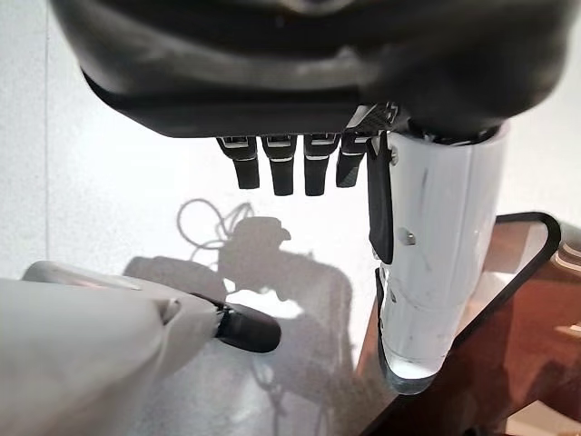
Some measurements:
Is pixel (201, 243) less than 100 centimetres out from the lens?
yes
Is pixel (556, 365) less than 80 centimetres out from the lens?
yes
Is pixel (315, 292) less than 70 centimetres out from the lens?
yes
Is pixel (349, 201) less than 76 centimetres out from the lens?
yes
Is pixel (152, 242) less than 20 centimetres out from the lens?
no
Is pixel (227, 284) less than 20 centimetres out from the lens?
no
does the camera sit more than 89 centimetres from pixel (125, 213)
no
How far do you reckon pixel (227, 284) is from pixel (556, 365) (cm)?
The straight-line distance between pixel (227, 284) and pixel (556, 365) is 53 centimetres.
